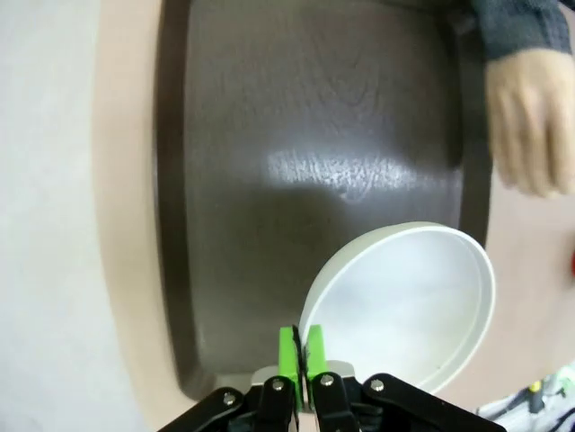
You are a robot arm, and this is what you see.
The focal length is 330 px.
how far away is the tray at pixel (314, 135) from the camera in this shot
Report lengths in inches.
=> around 10.1 in
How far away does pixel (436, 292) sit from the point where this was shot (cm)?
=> around 17.9 cm
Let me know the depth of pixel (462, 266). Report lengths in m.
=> around 0.171 m
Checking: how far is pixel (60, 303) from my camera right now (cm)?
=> around 23.9 cm
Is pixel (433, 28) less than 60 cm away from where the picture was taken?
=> yes
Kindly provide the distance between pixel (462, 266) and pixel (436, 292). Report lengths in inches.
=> around 0.9 in
